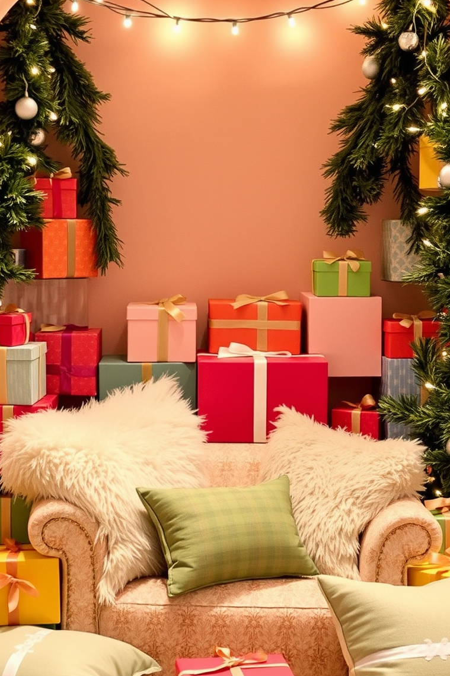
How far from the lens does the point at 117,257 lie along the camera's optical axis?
3.56 meters

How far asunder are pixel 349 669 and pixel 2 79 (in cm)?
235

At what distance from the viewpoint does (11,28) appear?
325 cm

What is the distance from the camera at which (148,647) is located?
2.82 m

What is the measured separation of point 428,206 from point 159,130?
1223 millimetres

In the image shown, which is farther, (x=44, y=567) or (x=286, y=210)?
(x=286, y=210)

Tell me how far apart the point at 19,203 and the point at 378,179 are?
135 centimetres

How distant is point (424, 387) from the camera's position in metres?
3.41

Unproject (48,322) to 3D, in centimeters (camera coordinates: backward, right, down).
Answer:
(-369, -70, -6)

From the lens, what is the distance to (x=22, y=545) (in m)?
3.03

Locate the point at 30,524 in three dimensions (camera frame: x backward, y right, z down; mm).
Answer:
(-2860, -603, 579)

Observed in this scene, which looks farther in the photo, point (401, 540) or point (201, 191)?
point (201, 191)

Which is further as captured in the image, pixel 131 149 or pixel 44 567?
pixel 131 149

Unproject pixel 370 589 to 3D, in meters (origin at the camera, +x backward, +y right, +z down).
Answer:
(-2.68, 0.42, 0.73)

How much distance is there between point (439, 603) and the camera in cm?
268

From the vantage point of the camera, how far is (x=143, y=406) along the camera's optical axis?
322 cm

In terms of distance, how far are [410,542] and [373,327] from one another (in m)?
0.97

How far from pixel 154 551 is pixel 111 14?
6.98 feet

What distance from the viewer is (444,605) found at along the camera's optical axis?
2.68 metres

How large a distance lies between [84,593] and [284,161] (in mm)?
1903

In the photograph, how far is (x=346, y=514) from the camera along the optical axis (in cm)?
296
